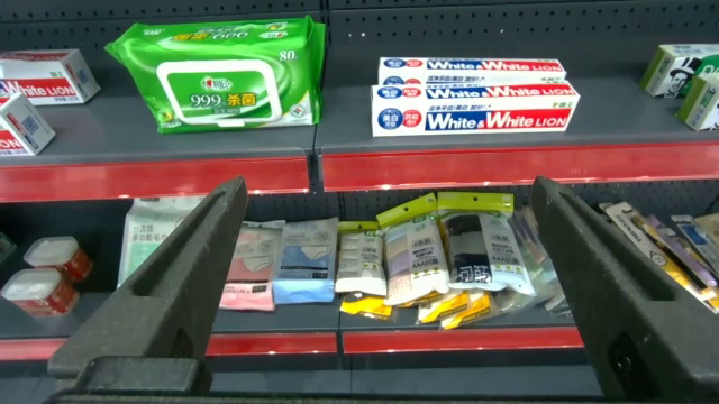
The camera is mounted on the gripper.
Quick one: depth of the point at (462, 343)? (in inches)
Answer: The point at (462, 343) sits about 30.9 inches away.
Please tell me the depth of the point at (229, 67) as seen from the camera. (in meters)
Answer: 0.364 meters, roughly.
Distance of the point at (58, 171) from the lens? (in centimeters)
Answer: About 39.5 centimeters.
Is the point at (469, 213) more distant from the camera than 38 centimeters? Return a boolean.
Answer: true
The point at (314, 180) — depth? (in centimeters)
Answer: The camera is 41.7 centimeters from the point at (314, 180).
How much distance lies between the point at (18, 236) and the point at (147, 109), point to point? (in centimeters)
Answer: I get 65.3 centimeters.
